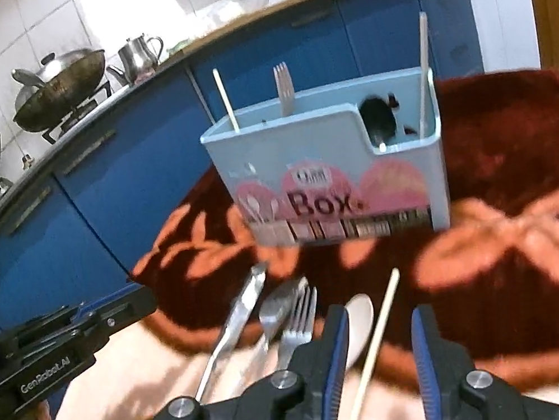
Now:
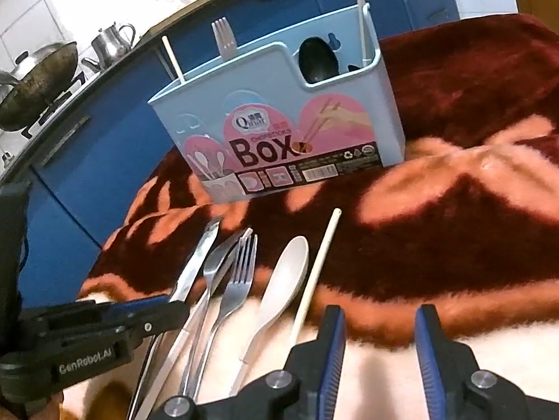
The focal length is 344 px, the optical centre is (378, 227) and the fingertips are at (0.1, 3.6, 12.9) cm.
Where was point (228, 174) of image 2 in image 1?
[279, 220]
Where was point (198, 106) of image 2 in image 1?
[256, 154]
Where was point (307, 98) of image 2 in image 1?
[371, 162]
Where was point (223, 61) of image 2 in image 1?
[285, 113]
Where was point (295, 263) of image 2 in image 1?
[360, 322]
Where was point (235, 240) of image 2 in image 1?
[291, 289]
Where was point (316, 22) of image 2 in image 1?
[377, 83]
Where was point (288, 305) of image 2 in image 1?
[354, 361]
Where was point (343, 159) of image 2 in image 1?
[397, 219]
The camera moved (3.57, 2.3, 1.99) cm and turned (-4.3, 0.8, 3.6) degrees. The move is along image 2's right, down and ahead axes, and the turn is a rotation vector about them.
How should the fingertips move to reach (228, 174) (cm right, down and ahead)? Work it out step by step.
Same point in image 1: (279, 220)
Lens distortion: too large to triangulate
Depth ≈ 26.6 cm
Right of the camera ≈ -12.5 cm
Down from the camera ≈ -4.5 cm
Offset = (right, down, depth) − fingertips = (-12.5, -4.5, 26.6) − (0.1, 3.6, 12.9) = (-12.6, -8.1, 13.7) cm
Would closing now pinch that exact spot? no
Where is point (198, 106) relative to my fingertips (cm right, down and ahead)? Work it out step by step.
Same point in image 1: (256, 154)
Lens distortion: too large to triangulate
Depth ≈ 22.1 cm
Right of the camera ≈ -13.5 cm
Down from the camera ≈ -9.1 cm
Offset = (right, down, depth) − fingertips = (-13.5, -9.1, 22.1) − (0.1, 3.6, 12.9) = (-13.6, -12.7, 9.2) cm
Would closing now pinch that exact spot? no
